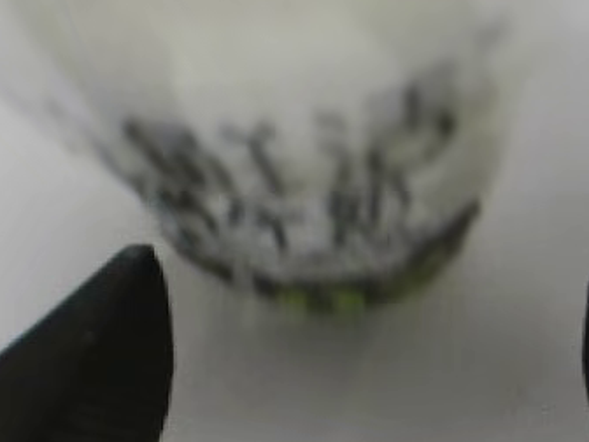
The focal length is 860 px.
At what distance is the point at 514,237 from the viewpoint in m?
0.128

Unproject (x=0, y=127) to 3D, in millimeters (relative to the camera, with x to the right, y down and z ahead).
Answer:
(-47, -15, 144)

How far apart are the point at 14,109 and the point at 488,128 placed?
0.076 meters

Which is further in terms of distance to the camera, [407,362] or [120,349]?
[407,362]

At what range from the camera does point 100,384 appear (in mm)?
100

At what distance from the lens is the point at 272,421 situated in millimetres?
128

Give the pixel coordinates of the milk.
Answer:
[302,42]

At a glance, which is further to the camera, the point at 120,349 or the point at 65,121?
the point at 65,121

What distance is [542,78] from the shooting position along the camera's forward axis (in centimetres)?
13.4

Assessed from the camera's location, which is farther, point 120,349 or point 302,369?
point 302,369

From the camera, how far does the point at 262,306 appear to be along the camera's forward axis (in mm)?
133

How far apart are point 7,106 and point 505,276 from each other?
84 mm

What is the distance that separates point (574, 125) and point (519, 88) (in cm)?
1.0

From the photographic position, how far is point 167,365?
0.122 meters

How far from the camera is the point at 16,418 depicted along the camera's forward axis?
83mm

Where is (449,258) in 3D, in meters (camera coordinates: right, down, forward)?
(0.023, 0.006, 0.129)

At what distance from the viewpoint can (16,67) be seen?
0.146 metres
